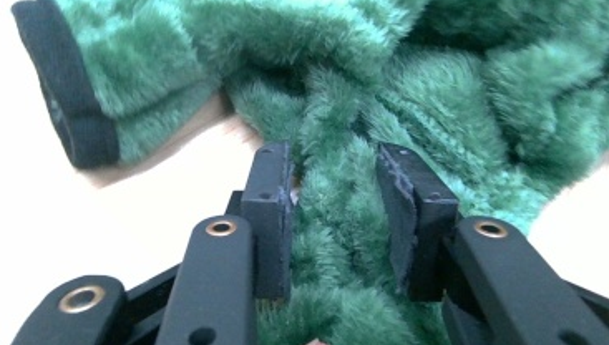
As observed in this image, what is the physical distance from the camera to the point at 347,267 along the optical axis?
97mm

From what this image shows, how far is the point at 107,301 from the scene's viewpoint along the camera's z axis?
56 mm

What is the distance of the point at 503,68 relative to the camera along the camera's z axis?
0.371ft

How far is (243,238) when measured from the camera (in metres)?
0.066

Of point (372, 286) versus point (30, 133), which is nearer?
point (372, 286)

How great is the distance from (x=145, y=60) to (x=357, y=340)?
10.2cm

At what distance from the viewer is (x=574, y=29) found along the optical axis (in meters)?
0.110

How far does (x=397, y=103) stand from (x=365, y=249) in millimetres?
48

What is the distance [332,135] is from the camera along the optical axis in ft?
0.355

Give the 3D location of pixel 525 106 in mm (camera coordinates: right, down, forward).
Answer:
(66, -20, 109)

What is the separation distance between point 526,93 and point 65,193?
151 millimetres

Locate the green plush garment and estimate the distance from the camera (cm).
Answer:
(409,75), 11.9 cm

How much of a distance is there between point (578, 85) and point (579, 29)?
0.017 m

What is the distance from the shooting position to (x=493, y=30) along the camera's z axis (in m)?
0.116

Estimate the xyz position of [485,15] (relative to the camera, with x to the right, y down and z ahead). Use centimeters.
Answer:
(5.6, -4.9, 11.2)

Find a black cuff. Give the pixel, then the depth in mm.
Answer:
[70, 93], 109 mm

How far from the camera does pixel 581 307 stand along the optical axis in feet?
0.170

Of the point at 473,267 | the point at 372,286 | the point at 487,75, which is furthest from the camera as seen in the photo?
the point at 487,75

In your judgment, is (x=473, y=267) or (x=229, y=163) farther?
(x=229, y=163)
